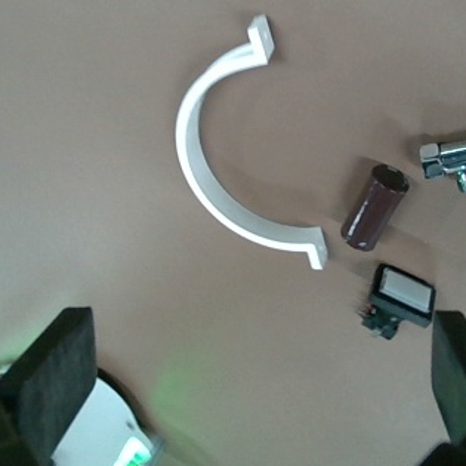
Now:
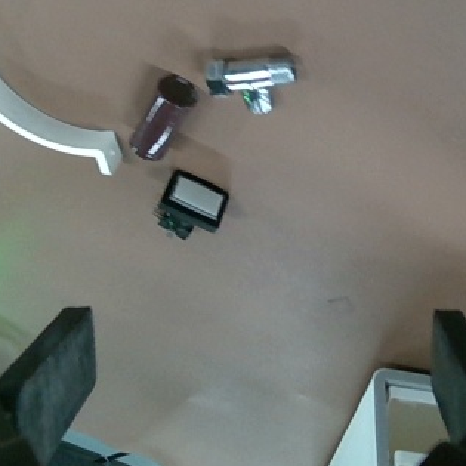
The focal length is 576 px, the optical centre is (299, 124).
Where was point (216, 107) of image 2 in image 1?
[426, 193]
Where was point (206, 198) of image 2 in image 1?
[415, 291]
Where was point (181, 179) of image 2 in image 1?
[388, 272]
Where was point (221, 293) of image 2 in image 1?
[423, 405]
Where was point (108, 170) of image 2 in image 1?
[319, 265]
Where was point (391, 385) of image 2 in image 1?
out of view
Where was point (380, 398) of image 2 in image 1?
out of view
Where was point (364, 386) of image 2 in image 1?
out of view
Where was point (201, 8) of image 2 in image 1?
[413, 95]
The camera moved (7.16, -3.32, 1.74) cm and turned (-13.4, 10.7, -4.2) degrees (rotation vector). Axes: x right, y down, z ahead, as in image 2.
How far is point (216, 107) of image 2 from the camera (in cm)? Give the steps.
Match in image 1: (426, 193)
Lens distortion: small
Without the rotation = (426, 193) rotated by (13.4, -10.7, 4.2) degrees = (316, 62)
Shift in x = 316 - 216 = 100 px
Pixels from centre = 316 - 299 = 17 px
Depth = (focal length * move right - pixels from centre * move ahead) / shift = (576 * 7.16 - 17 * 1.74) / 100 = (4124.16 - 29.58) / 100 = 4094.58 / 100 = 40.9 cm
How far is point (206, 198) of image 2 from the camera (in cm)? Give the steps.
Match in image 1: (415, 291)
Lens distortion: small
Without the rotation = (415, 291) rotated by (13.4, -10.7, 4.2) degrees = (296, 154)
Shift in x = 296 - 206 = 90 px
Pixels from centre = 296 - 299 = -3 px
Depth = (focal length * move right - pixels from centre * move ahead) / shift = (576 * 7.16 - (-3) * 1.74) / 90 = (4124.16 - (-5.22)) / 90 = 4129.38 / 90 = 45.9 cm
